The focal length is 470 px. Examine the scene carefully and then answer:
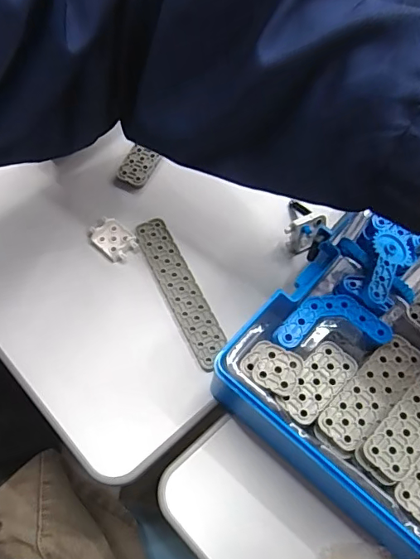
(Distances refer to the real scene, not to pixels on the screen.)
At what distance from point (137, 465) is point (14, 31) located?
251 millimetres

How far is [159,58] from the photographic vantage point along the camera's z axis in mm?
262

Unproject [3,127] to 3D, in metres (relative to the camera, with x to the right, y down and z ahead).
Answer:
(-0.121, -0.087, 0.274)

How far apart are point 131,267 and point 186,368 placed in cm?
9.0

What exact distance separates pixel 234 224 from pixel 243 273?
42 mm

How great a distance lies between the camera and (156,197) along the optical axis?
386 millimetres

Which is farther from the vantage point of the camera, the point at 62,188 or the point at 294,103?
the point at 62,188

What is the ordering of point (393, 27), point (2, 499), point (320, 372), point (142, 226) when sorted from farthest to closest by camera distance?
point (2, 499), point (142, 226), point (320, 372), point (393, 27)

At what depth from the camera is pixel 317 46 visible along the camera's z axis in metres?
0.23

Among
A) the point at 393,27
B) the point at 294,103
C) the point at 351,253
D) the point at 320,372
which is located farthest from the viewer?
the point at 351,253

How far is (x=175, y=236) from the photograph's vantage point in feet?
1.21

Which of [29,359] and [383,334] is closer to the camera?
[383,334]

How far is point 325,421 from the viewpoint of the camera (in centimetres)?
26.3

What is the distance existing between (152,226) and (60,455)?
0.28 metres

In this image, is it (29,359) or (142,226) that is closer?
(29,359)

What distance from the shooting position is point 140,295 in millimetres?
350

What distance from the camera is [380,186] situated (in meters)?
0.23

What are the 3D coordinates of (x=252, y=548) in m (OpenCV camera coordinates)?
(0.026, 0.169, 0.286)

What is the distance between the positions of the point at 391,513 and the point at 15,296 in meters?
0.28

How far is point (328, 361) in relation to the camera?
0.913 feet

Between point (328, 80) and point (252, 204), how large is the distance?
0.542ft

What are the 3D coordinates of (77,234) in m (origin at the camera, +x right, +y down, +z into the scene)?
(-0.106, -0.034, 0.369)

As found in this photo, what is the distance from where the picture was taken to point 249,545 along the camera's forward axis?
287 mm
